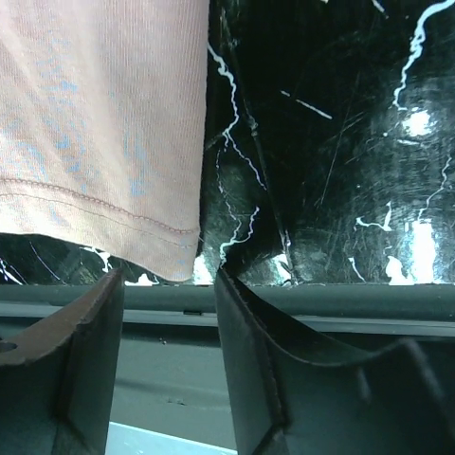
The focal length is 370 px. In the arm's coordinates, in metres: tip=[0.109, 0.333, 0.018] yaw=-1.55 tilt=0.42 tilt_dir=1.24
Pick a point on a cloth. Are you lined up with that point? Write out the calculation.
Cloth: at (46, 118)
Where the gripper would land: (172, 273)
Gap right in the picture ≈ -0.046 m
Gap up in the picture ≈ 0.059 m
Picture right, in the arm's axes = (cos(yaw), sin(yaw)) = (cos(-1.55), sin(-1.55)) = (0.021, -1.000)
Picture up, in the arm's axes = (-sin(yaw), cos(yaw)) = (1.000, 0.021)
Move = gap right · picture right + gap up · picture up = -0.046 · (0.021, -1.000) + 0.059 · (1.000, 0.021) = (0.058, 0.047) m
New position = tip + move = (0.109, 0.333) + (0.058, 0.047) = (0.167, 0.380) m
Distance to move = √(0.058² + 0.047²) = 0.075 m
Lined up (within 0.02 m)? 0.075 ≥ 0.02, so no
